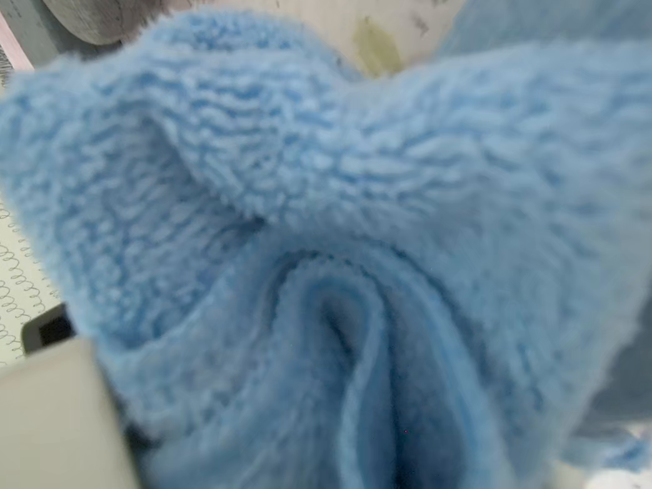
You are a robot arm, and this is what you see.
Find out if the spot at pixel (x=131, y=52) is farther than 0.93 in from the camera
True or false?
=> true
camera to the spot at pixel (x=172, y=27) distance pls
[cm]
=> 5.5 cm
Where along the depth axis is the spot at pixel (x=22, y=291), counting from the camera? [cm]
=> 62.0 cm
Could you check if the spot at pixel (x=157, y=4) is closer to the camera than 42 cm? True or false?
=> true
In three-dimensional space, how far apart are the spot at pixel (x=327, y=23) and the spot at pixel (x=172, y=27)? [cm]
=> 7.0 cm
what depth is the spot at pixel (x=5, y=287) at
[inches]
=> 23.6 in
